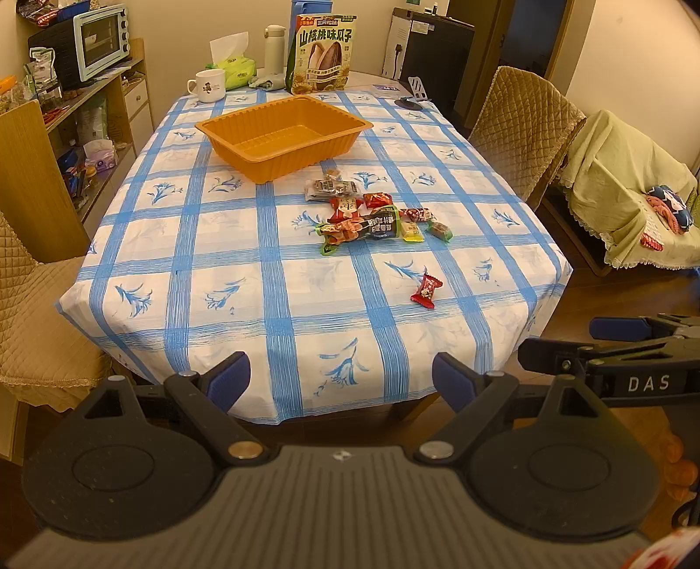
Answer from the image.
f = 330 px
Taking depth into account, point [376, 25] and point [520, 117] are 84.6 centimeters apart.
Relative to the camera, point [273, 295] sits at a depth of 36.9 centimeters.
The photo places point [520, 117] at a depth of 94.9 centimeters.
